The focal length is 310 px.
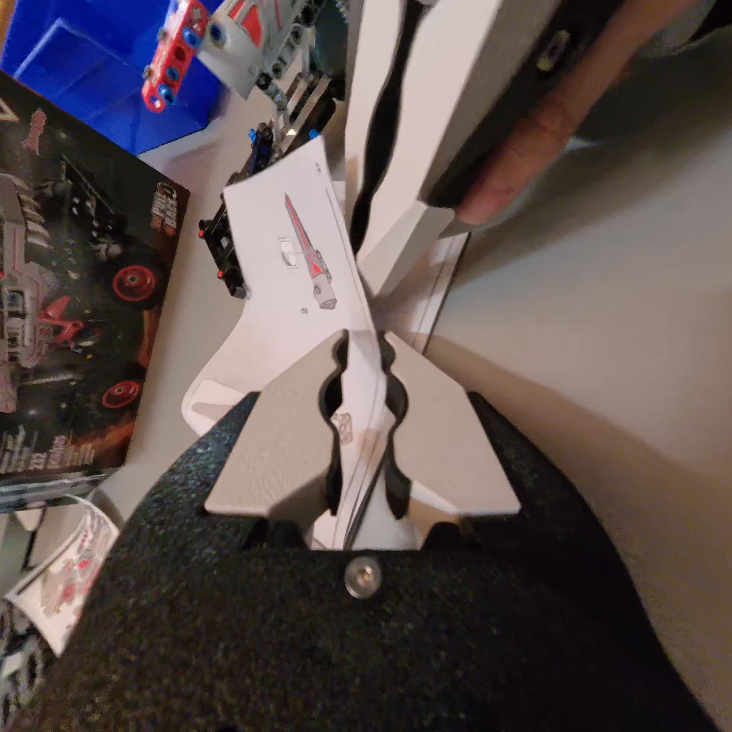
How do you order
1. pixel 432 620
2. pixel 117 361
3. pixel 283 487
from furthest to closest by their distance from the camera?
1. pixel 117 361
2. pixel 283 487
3. pixel 432 620

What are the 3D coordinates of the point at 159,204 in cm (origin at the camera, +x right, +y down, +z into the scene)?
(-18.3, -14.3, 27.2)

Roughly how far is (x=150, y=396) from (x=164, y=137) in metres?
0.273

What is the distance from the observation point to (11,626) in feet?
0.967

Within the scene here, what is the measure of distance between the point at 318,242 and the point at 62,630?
388mm

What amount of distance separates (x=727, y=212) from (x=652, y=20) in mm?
71

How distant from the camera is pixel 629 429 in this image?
0.351ft

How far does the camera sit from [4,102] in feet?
0.632

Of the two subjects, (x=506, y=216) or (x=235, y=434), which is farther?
(x=506, y=216)

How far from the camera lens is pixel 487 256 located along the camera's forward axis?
141 mm

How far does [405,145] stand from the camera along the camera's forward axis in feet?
0.283

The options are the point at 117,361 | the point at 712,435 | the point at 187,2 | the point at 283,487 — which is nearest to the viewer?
the point at 283,487

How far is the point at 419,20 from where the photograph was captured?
8.6 centimetres

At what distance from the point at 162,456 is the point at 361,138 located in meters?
0.266

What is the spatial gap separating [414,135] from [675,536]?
0.145 m

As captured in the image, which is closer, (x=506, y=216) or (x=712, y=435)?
(x=712, y=435)

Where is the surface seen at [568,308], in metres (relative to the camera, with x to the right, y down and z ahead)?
(0.080, -0.023, 0.122)

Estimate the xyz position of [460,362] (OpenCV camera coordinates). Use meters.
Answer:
(0.043, -0.002, 0.140)

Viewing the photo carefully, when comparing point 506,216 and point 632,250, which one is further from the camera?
point 506,216

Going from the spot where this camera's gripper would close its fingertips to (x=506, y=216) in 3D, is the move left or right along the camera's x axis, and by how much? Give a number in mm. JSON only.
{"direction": "right", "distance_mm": 64}

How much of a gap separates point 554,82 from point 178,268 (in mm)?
306

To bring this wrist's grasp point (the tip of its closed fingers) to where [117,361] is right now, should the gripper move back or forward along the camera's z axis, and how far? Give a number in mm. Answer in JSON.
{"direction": "forward", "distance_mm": 110}

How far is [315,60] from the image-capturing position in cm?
16.2

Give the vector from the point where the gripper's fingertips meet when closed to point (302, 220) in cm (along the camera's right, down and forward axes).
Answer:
(-3.2, -5.8, 0.0)

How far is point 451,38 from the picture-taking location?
0.068 meters

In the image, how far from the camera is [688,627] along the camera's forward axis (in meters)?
0.093

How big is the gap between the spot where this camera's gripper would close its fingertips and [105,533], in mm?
307
